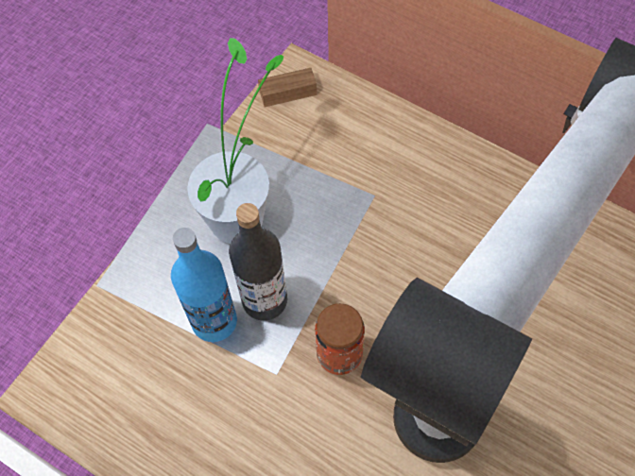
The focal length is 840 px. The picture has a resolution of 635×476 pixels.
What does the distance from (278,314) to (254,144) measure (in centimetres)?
33.9

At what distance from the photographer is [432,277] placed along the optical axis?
1.41 metres

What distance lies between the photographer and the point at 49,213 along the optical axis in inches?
87.17

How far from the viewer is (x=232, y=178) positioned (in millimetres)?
1364

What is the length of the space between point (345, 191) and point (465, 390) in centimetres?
82.8

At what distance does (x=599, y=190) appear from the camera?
904 millimetres

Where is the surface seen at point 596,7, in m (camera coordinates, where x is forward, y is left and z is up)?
(2.491, -0.829, 0.686)

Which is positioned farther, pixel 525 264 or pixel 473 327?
pixel 525 264

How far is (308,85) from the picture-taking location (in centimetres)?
154.6

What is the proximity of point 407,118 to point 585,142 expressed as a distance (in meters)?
0.64

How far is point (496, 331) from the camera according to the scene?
70.8 cm

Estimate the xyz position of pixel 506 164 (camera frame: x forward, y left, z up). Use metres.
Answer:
(1.503, -0.337, 0.131)

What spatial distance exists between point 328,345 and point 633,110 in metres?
0.53

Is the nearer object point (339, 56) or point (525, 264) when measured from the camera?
point (525, 264)

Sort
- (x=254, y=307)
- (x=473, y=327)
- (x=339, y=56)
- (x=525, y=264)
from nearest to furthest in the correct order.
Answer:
(x=473, y=327) → (x=525, y=264) → (x=254, y=307) → (x=339, y=56)

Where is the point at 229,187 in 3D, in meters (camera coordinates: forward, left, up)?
(1.356, 0.142, 0.081)

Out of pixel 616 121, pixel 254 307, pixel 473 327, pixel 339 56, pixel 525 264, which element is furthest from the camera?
pixel 339 56

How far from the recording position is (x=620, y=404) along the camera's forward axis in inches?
51.31

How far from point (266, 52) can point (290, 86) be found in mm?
938

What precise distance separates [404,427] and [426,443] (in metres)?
0.04

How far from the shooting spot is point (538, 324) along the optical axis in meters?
1.37

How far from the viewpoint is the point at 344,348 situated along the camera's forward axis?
1.23 metres
